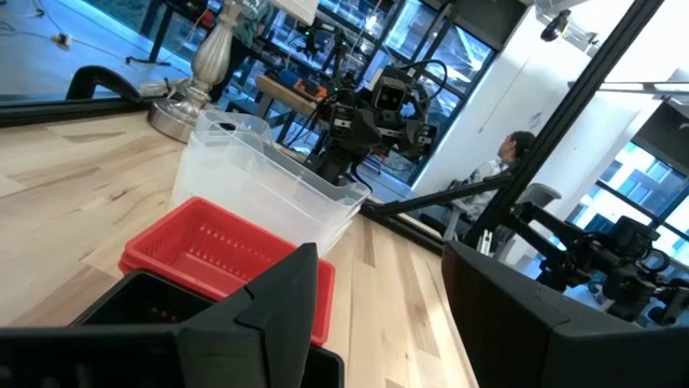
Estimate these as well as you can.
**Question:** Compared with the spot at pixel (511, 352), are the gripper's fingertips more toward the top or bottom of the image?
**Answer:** Top.

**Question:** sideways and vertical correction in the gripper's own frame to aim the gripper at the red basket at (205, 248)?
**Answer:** Left 150 mm / down 107 mm.

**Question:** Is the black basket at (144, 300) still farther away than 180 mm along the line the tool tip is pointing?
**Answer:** No.

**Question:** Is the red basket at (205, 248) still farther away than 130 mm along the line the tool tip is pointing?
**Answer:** Yes.

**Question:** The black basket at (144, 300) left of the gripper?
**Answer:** Yes.

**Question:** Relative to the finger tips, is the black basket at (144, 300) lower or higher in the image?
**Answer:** Lower.

